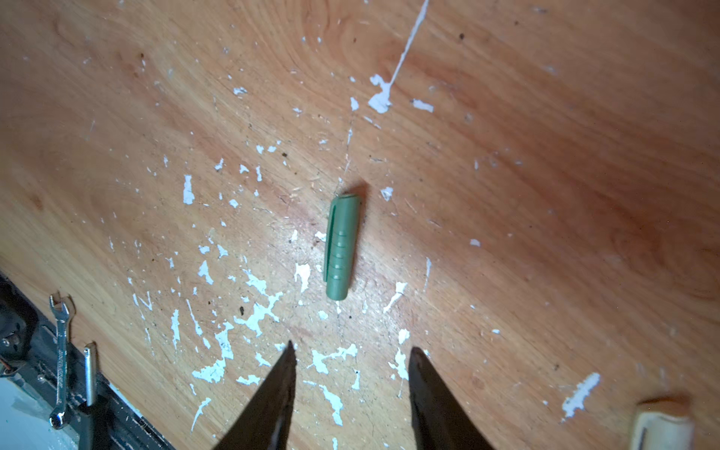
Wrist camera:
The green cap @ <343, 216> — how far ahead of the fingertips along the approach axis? 5.8 cm
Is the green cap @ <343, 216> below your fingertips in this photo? no
